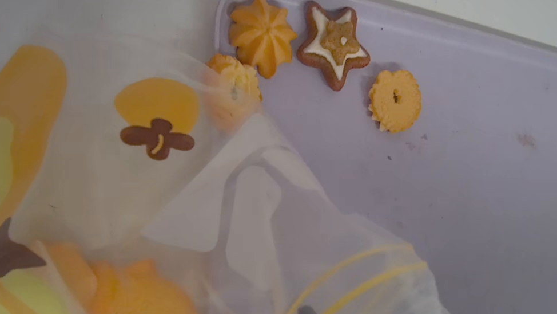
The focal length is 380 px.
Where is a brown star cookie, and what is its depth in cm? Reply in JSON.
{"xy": [333, 51], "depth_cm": 25.4}
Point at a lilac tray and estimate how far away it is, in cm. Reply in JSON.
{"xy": [497, 185], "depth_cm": 32.3}
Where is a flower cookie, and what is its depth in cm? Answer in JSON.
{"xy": [394, 92], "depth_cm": 28.2}
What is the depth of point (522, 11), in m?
0.358
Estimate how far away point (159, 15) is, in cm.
22.8
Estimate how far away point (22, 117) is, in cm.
19.4
